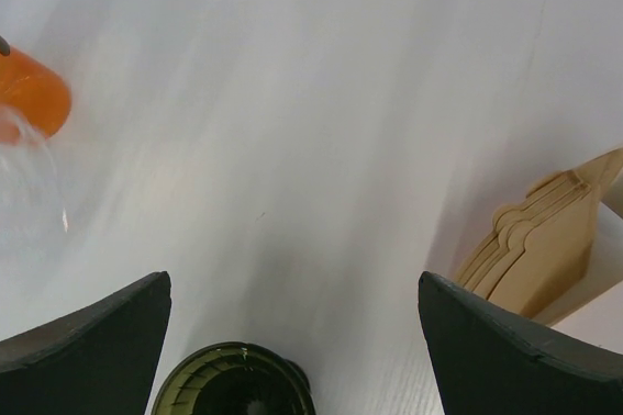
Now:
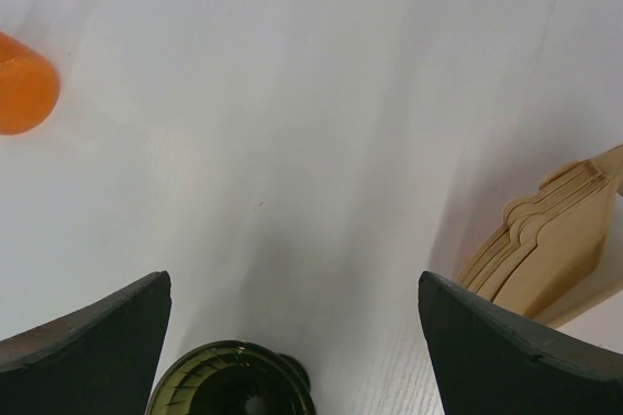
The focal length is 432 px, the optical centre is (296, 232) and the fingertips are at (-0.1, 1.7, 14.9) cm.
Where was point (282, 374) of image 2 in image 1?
[284, 375]
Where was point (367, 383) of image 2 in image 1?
[365, 387]
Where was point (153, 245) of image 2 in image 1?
[158, 253]
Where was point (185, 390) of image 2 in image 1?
[189, 390]
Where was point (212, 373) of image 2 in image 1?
[215, 375]
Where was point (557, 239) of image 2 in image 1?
[544, 244]
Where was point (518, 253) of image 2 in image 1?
[507, 257]
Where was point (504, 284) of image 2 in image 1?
[495, 289]
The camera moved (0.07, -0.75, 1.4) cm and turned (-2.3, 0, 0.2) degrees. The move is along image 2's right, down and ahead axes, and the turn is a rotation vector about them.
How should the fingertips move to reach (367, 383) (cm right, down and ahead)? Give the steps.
Same point in image 1: (365, 387)
Lens distortion: small
Corrected for the turn = (365, 387) rotated by (2.3, 0, -0.2) degrees = (365, 367)
Parallax in y = 367 - 383 = -16 px
Pixels from centre = 367 - 232 = 135 px
Depth = (focal length · move down - pixels from centre · move ahead) / parallax = (432 · (-0.75) - 135 · 1.4) / (-16) = (-324 - 189) / (-16) = -513 / (-16) = 32.1 cm
Right of the camera ≈ 5.3 cm
Down from the camera ≈ 11.4 cm
Offset = (right, down, depth) - fingertips = (5.3, 11.4, 32.1) - (-0.1, 1.7, 14.9) = (5.4, 9.7, 17.2) cm
If I closed now, would that point be between the fingertips? no
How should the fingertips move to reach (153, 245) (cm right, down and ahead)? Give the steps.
Same point in image 1: (158, 253)
Lens distortion: small
Corrected for the turn = (158, 253) rotated by (2.3, 0, -0.2) degrees = (158, 236)
Parallax in y = 236 - 245 = -9 px, too small to triangulate
Depth ≈ 36.7 cm
Right of the camera = (x - centre x) · depth / focal length = (153 - 296) · 36.7 / 432 = -12.1 cm
Down from the camera = (y - centre y) · depth / focal length = (245 - 232) · 36.7 / 432 = 1.1 cm
Offset = (right, down, depth) - fingertips = (-12.1, 1.1, 36.7) - (-0.1, 1.7, 14.9) = (-12.0, -0.6, 21.8) cm
If I closed now, would that point be between the fingertips? no
